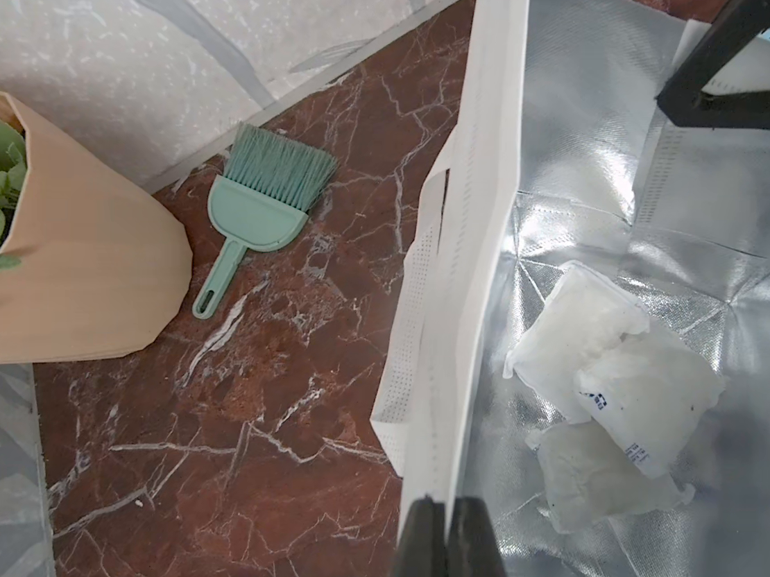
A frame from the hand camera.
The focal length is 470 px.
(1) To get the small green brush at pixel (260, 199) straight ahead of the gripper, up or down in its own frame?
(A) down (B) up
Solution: (A) down
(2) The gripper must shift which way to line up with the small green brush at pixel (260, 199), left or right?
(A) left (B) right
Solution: (A) left
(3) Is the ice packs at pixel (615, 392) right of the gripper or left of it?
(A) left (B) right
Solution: (B) right
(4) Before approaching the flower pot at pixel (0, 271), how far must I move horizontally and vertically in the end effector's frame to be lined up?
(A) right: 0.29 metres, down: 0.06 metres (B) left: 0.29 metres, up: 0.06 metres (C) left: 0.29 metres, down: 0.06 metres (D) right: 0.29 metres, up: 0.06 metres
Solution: (C) left: 0.29 metres, down: 0.06 metres
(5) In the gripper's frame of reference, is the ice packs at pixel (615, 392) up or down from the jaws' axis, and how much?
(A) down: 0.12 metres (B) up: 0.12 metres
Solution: (A) down: 0.12 metres
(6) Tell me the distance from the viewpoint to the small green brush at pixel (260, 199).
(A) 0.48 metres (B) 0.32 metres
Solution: (A) 0.48 metres
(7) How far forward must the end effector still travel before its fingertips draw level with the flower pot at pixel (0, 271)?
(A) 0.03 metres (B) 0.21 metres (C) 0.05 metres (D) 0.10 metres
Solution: (B) 0.21 metres
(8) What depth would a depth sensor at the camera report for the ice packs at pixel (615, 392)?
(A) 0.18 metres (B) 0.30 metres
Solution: (B) 0.30 metres
